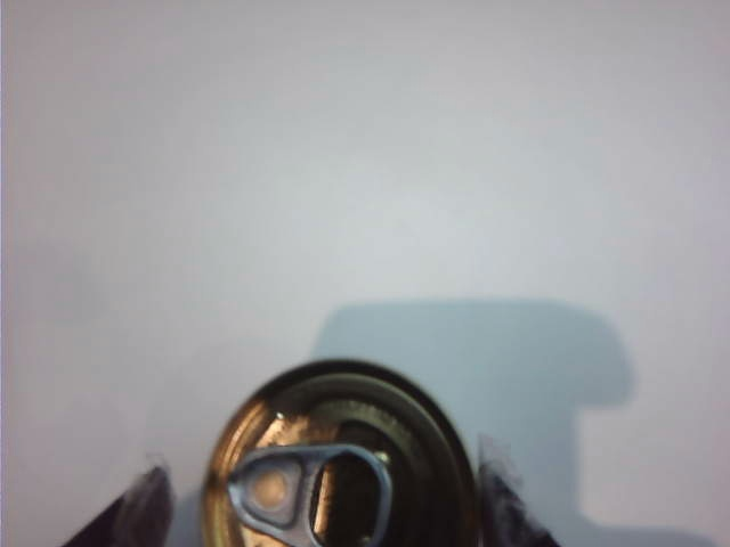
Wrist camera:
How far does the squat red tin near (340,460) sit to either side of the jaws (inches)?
Should be 0.1 inches to the right.
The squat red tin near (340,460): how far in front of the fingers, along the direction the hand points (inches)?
Around 0.2 inches forward.
